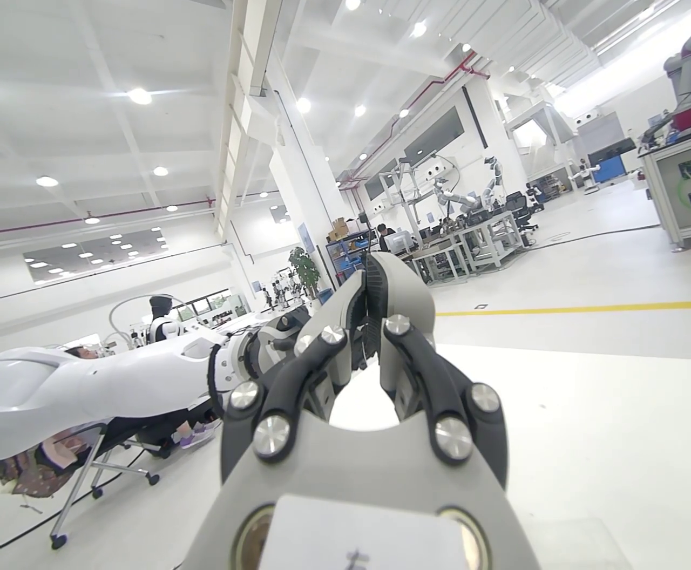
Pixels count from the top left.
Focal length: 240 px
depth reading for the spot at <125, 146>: 5.0 m.
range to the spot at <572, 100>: 6.1 m.
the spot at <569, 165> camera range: 6.1 m.
